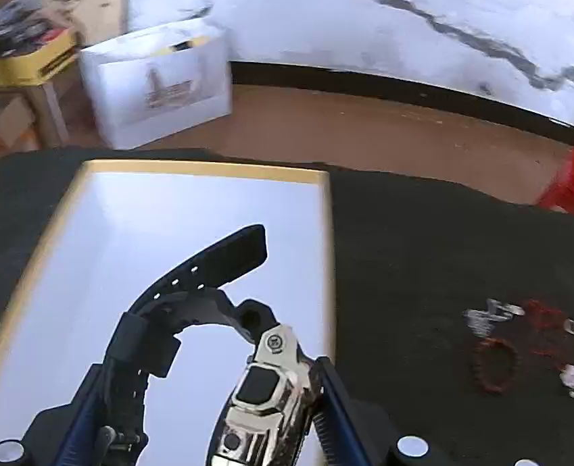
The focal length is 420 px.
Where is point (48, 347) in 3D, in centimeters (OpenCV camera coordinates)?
(-21.6, 10.5, 32.3)

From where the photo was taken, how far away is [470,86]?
1.58 meters

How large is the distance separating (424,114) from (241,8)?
84.4cm

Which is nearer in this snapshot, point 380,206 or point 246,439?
point 246,439

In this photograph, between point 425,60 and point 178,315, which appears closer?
point 178,315

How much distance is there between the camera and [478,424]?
1.139 ft

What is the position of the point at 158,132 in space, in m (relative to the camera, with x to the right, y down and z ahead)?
(-0.430, -0.351, 1.347)

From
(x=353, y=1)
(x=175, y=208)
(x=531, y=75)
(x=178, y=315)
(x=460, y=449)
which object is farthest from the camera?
(x=531, y=75)

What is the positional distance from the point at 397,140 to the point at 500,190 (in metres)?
0.43

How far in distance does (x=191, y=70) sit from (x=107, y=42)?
0.32 meters

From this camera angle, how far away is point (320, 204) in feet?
1.22

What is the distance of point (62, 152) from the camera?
1.904 ft

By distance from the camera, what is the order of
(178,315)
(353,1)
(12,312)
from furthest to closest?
(353,1), (12,312), (178,315)

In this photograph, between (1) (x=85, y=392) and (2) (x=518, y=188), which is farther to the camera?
(2) (x=518, y=188)

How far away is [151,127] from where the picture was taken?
1.31 metres

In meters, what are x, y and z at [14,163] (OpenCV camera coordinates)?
(-0.428, -0.121, 0.553)

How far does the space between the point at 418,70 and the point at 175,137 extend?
1021mm

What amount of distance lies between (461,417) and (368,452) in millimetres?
346

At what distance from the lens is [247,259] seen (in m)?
0.13

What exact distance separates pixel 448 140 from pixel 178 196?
1.38 metres

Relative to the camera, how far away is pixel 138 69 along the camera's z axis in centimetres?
111.4

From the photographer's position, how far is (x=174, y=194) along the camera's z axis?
424 millimetres

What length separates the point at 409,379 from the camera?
14.80 inches
